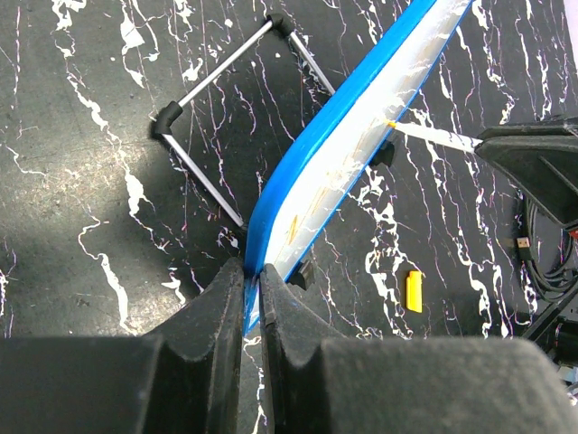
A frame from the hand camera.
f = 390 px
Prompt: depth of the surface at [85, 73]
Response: ~0.243 m

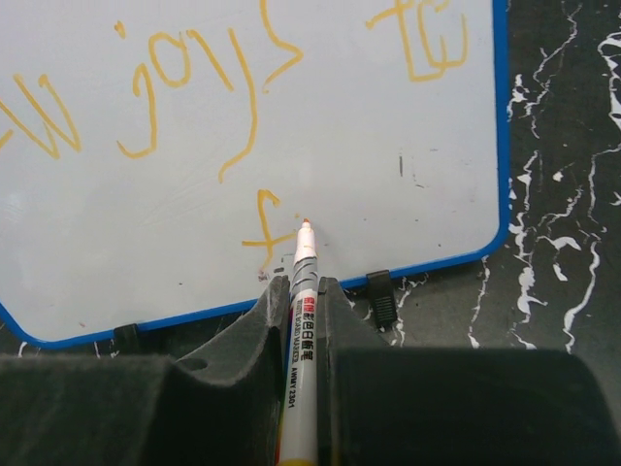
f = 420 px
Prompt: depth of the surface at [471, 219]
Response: ~0.218 m

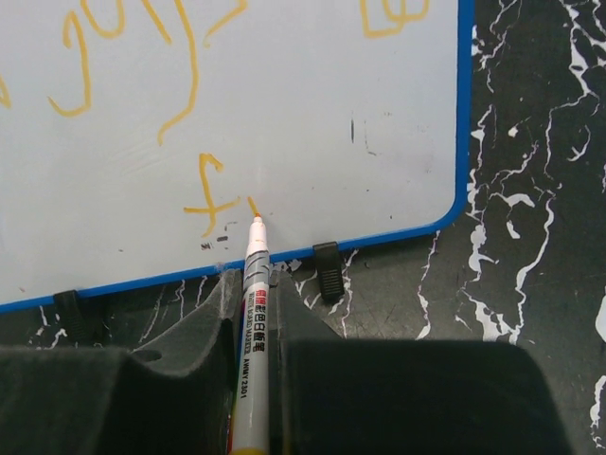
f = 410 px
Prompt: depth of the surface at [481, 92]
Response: ~0.282 m

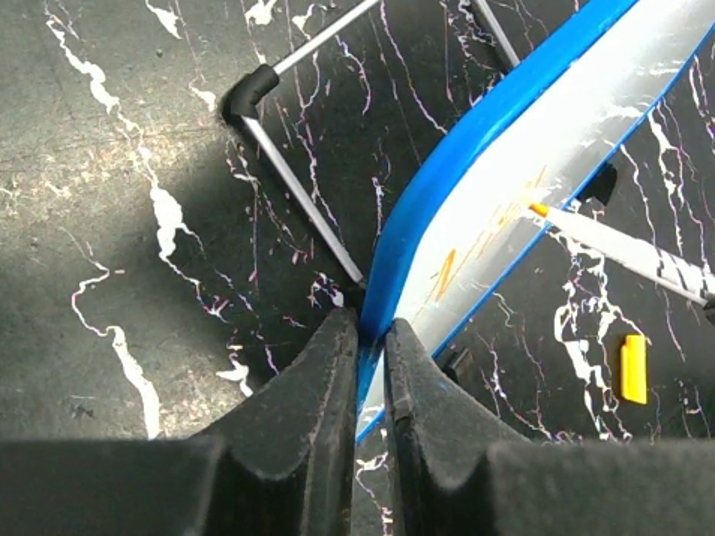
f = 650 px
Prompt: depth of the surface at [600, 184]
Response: ~0.382 m

